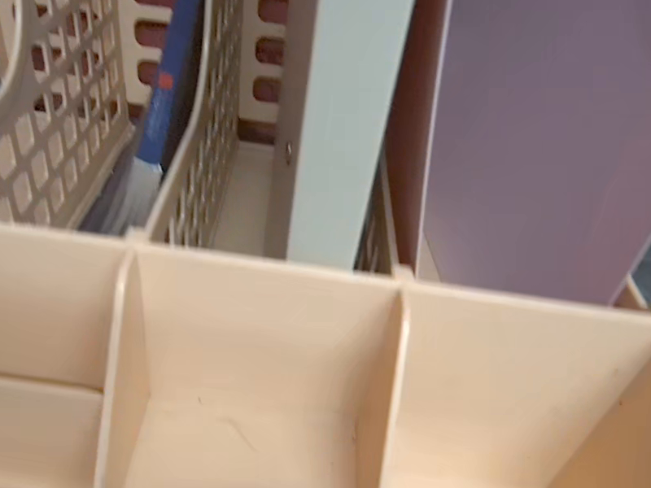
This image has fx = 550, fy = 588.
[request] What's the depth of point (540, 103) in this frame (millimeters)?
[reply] 239
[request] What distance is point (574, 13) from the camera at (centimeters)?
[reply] 22.0
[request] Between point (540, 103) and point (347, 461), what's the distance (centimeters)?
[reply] 15.4
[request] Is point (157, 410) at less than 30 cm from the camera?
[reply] yes
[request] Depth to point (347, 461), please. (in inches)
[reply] 7.1
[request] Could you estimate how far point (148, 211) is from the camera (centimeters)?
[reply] 18.9
